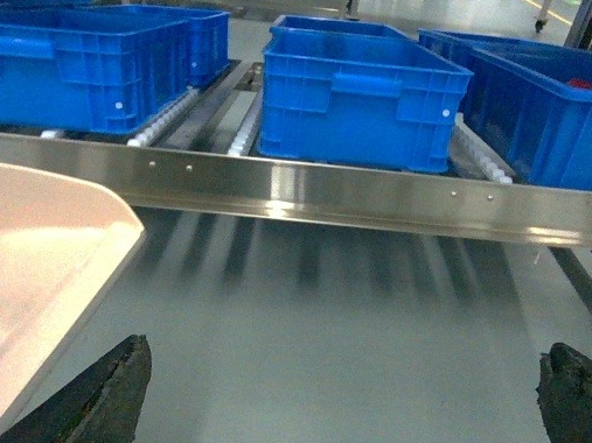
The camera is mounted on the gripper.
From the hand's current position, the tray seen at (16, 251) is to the left.
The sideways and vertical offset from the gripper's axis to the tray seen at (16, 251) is 19 centimeters to the left and 9 centimeters down.
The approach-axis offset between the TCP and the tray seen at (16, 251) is 17 centimeters.
